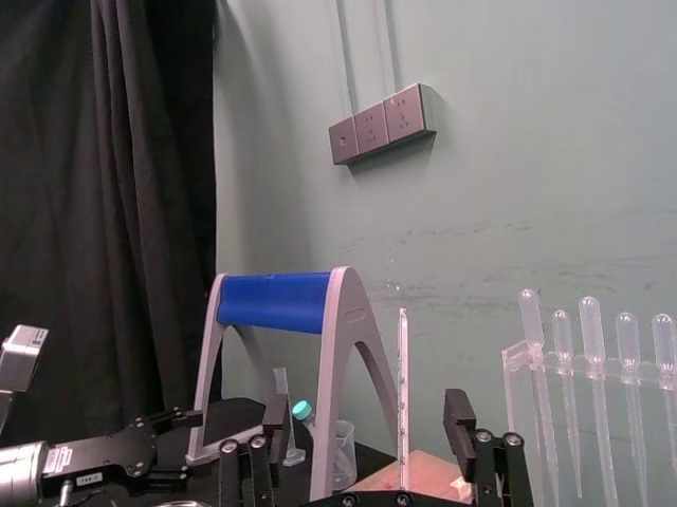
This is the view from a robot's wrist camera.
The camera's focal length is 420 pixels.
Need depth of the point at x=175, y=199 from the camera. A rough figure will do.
1.00m
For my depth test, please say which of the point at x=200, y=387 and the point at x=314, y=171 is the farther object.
The point at x=314, y=171
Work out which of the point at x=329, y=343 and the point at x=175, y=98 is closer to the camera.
The point at x=329, y=343
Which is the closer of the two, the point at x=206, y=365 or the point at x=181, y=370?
The point at x=206, y=365
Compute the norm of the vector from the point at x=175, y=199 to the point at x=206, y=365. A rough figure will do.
0.53m
